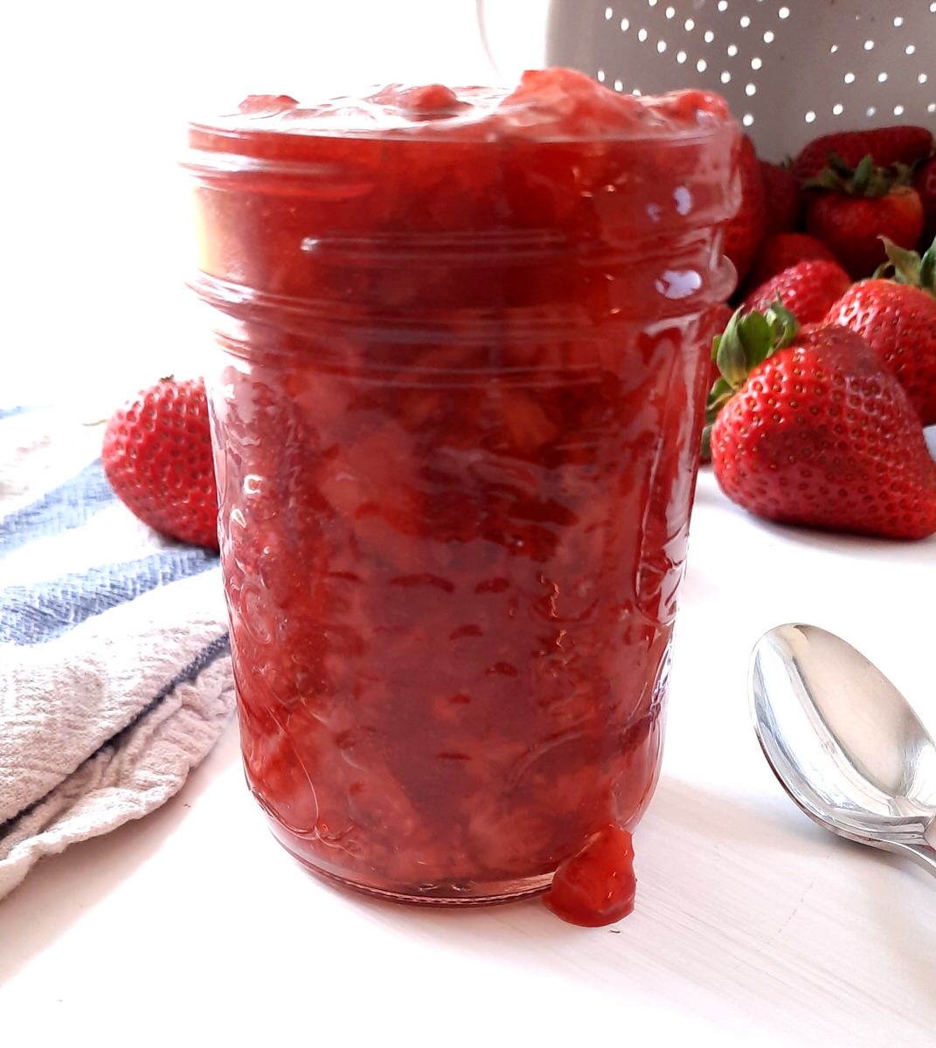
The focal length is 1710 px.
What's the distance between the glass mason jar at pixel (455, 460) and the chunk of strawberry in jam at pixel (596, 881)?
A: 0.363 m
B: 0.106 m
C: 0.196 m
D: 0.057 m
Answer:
D
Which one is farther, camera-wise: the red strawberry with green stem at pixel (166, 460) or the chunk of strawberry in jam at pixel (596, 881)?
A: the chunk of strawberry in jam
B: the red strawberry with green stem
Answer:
B
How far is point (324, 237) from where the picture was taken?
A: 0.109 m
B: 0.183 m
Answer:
B
